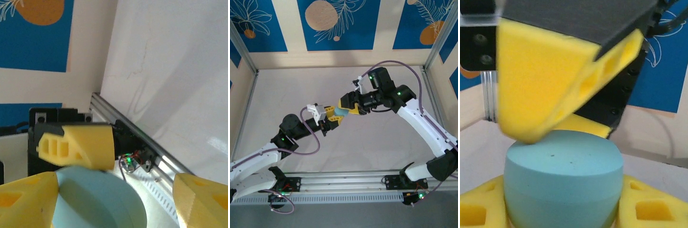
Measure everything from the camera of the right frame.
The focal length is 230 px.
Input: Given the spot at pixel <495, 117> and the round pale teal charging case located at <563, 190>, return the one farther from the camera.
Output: the spot at pixel <495, 117>
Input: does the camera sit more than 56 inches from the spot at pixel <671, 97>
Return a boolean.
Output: false
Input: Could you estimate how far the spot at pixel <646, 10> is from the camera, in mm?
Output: 80 millimetres
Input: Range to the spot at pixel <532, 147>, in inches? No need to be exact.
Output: 3 inches
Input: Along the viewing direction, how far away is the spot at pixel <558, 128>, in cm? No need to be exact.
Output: 15 centimetres
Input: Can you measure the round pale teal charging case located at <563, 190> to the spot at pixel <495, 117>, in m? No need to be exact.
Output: 0.90 metres
